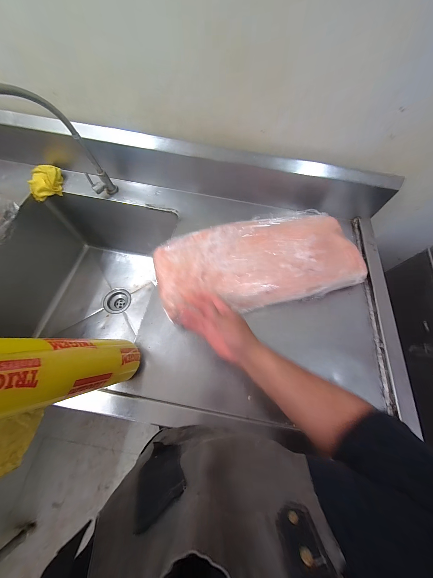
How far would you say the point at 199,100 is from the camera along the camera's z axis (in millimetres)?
512

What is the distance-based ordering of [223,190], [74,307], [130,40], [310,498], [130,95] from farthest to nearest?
[74,307] > [223,190] > [130,95] > [130,40] > [310,498]

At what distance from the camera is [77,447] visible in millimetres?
1056

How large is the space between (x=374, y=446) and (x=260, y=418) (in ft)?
0.66

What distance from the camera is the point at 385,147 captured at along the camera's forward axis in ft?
1.66

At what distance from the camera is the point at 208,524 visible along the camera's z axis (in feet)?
0.51

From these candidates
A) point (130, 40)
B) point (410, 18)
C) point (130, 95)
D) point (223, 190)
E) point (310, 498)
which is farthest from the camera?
point (223, 190)

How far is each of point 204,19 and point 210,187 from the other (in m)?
0.36

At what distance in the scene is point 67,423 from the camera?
1.08m

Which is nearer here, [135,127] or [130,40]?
[130,40]

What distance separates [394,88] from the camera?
0.43 metres

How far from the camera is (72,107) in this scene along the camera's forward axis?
562 mm

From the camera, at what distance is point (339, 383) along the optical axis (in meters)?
0.45

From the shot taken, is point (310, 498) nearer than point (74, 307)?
Yes

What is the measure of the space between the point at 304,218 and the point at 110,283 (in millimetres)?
828

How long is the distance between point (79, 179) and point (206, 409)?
0.84 meters

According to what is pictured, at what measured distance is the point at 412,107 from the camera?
43.8 centimetres

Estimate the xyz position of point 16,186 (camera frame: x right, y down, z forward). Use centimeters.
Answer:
(-68.0, -34.8, 66.1)

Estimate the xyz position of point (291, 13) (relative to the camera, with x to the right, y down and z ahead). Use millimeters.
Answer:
(155, -565, 399)

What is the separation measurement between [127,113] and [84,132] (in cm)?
14.4

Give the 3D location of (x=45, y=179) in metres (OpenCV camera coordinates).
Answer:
(-0.560, -0.359, 0.639)

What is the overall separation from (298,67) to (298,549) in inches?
31.18

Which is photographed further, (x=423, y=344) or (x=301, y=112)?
(x=423, y=344)
